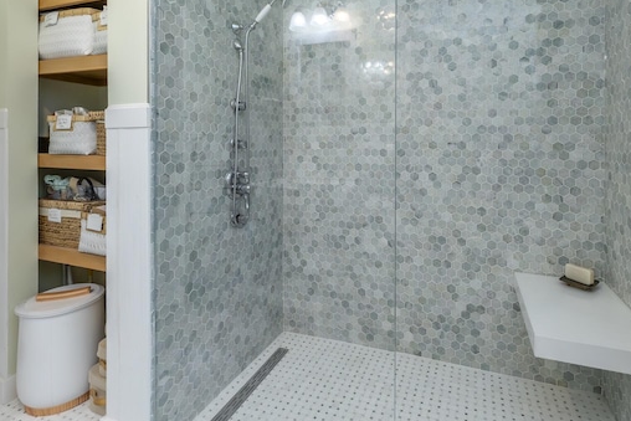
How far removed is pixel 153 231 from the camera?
1.46 metres

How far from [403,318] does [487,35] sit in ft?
5.26

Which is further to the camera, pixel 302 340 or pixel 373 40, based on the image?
pixel 302 340

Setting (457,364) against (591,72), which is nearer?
(591,72)

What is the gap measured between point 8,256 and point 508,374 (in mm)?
2541

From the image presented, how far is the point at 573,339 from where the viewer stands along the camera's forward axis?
4.11 ft

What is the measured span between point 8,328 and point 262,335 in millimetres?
1180

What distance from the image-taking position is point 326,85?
2.03 metres

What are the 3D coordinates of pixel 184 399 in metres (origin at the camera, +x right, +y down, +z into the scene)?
(-0.55, 0.80, 1.62)

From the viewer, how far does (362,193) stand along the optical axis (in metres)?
2.05

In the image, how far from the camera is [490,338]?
6.58 feet

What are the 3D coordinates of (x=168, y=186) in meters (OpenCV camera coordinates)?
(-0.57, -0.09, 1.50)

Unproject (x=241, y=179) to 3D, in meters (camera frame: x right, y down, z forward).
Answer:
(-0.36, -0.15, 1.86)

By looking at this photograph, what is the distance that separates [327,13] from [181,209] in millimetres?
1261

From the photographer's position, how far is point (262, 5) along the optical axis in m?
1.90

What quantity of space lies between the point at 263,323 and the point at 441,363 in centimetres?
102

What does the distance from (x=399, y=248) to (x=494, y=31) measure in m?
1.25

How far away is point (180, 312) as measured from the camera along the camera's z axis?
1588 millimetres

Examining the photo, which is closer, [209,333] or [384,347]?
[209,333]

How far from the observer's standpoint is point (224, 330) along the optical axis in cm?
184

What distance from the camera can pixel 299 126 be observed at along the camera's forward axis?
2.11 meters
